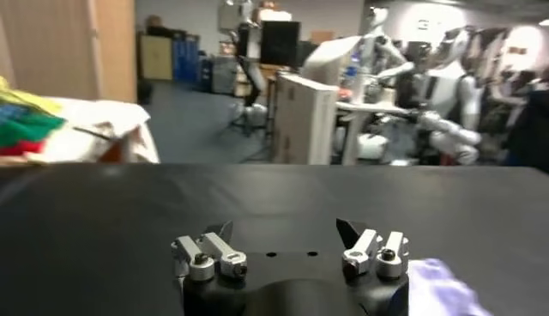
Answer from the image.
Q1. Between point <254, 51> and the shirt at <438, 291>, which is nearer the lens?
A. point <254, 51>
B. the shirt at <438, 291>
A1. B

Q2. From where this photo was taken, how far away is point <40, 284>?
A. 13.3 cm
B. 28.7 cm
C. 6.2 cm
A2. B

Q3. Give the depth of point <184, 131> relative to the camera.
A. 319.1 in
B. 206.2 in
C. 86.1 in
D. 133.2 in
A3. D

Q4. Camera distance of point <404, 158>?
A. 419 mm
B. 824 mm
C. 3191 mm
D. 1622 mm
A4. C

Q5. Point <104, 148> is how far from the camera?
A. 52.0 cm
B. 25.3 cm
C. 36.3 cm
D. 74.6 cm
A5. D

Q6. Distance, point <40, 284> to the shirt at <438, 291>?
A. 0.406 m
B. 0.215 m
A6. A

